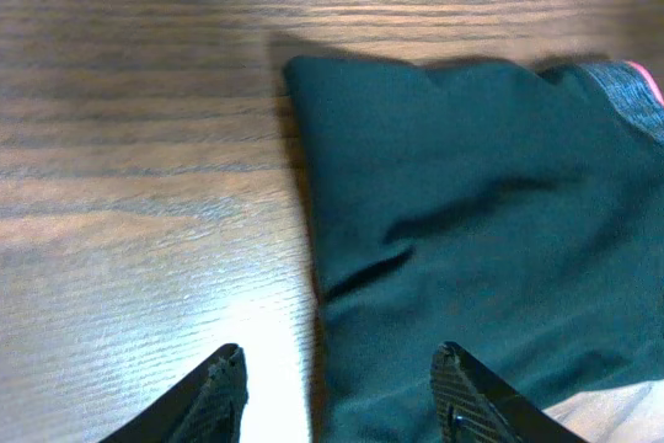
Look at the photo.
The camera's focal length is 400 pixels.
How much reach is still needed along the approach axis to get level with the dark fabric at pixel (505, 207)?
1: 0.220 m
2: 0.136 m
Answer: 2: 0.136 m
Which way is the dark fabric at pixel (505, 207) from the fingertips, left or right, and how far?
1: right 0.094 m
2: left 0.094 m
Answer: 1: right 0.094 m
